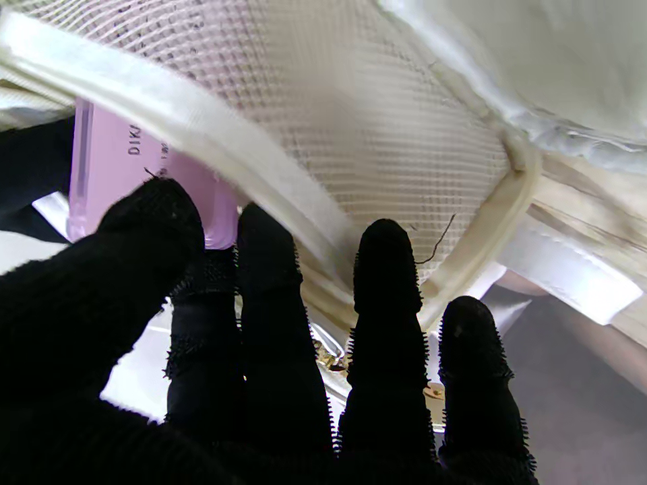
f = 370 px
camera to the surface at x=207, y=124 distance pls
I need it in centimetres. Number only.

10.7

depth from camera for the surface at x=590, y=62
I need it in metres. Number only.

0.105

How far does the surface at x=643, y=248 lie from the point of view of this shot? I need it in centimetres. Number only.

18.4

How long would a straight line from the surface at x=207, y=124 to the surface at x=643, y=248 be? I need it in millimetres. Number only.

206

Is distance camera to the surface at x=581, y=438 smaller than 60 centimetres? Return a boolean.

True

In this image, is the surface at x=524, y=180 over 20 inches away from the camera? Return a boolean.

False

